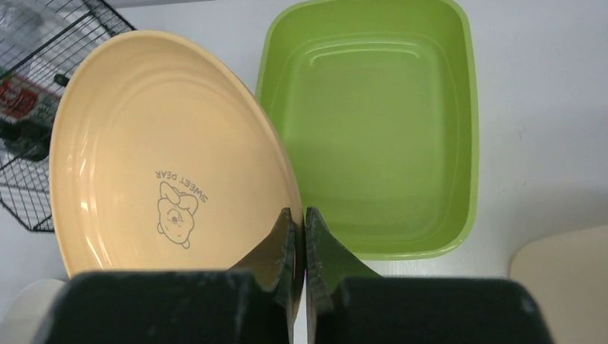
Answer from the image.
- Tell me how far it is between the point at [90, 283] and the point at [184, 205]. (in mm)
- Looks like 152 mm.
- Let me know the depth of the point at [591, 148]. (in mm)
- About 419 mm from the camera.
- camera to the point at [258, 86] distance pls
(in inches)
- About 17.9 in from the camera.
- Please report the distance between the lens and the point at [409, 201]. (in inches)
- About 17.7 in from the camera.
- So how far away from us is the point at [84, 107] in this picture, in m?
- I'd estimate 0.182 m.
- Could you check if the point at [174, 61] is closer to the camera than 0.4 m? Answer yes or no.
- Yes
